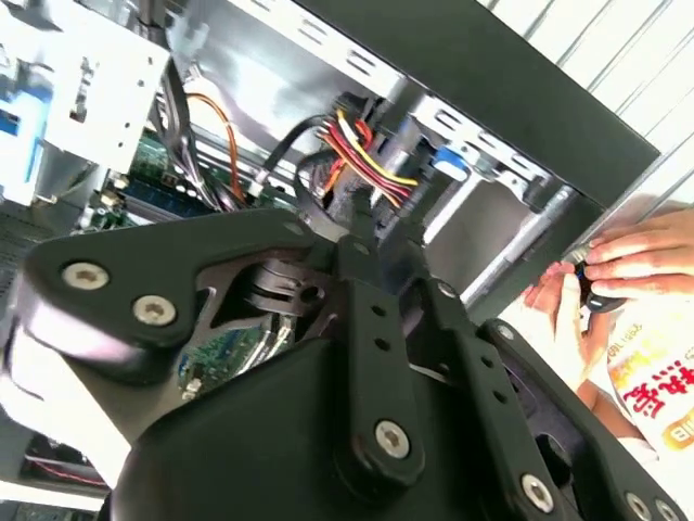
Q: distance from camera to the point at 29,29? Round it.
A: About 6 inches.
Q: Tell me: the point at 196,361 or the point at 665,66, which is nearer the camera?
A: The point at 665,66.
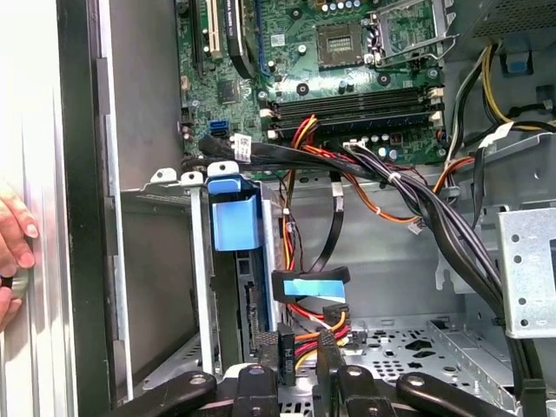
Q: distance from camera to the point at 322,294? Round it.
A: About 5 inches.
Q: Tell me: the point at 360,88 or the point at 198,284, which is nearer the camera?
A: The point at 198,284.
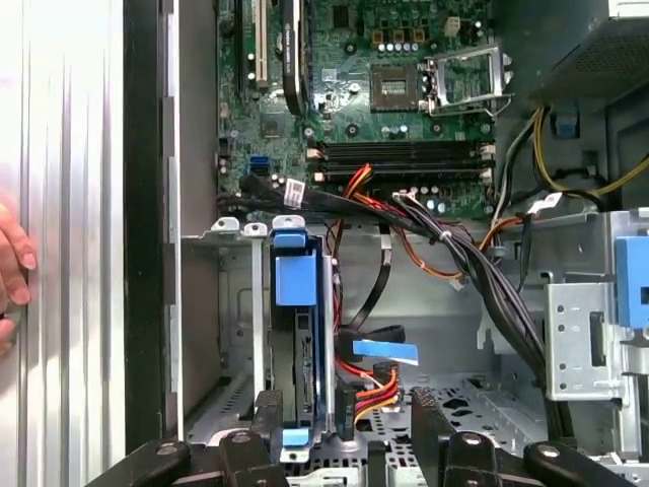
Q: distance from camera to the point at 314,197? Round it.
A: About 11 inches.
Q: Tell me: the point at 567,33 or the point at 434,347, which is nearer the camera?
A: The point at 567,33.
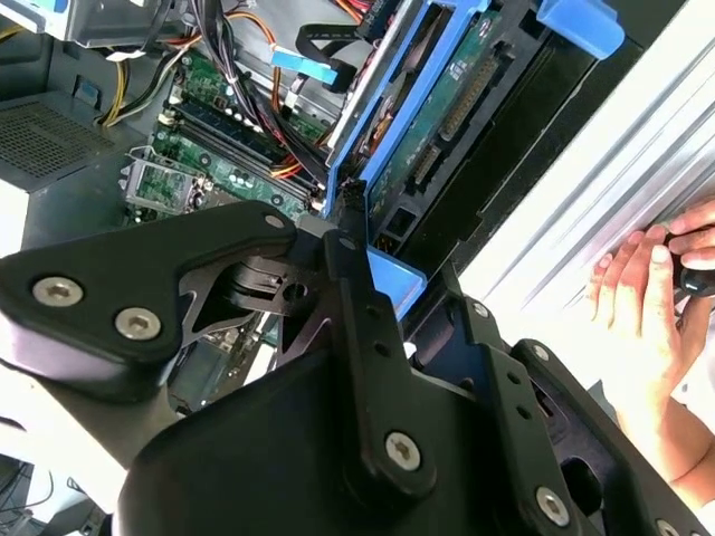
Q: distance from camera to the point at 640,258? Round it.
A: About 15 inches.
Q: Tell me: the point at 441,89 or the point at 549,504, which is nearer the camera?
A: The point at 549,504.
